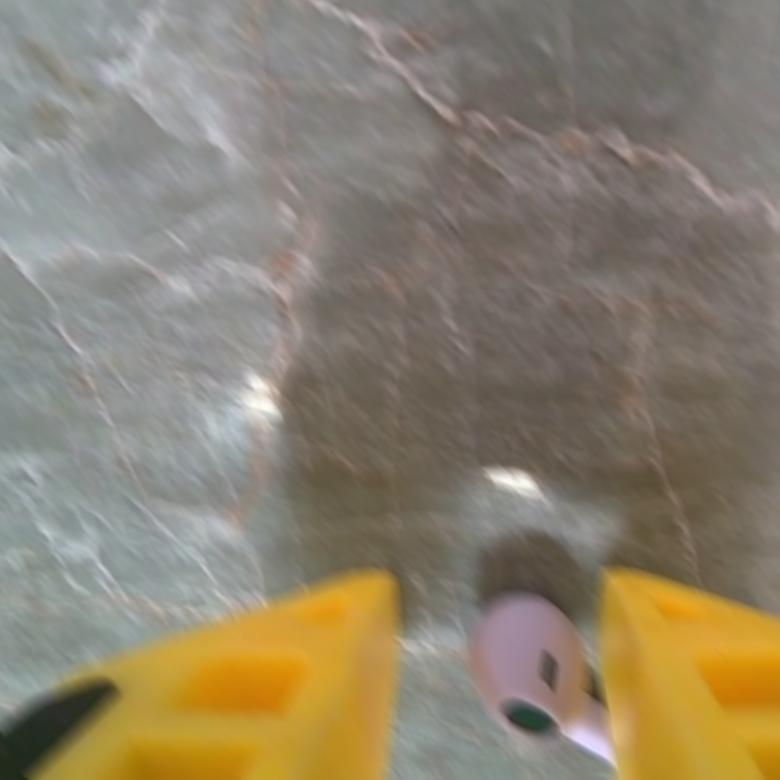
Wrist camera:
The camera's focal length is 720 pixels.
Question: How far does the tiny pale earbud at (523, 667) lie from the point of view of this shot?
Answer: It's about 8.5 cm away.

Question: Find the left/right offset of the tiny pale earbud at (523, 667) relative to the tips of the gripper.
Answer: 0.3 cm right or so.

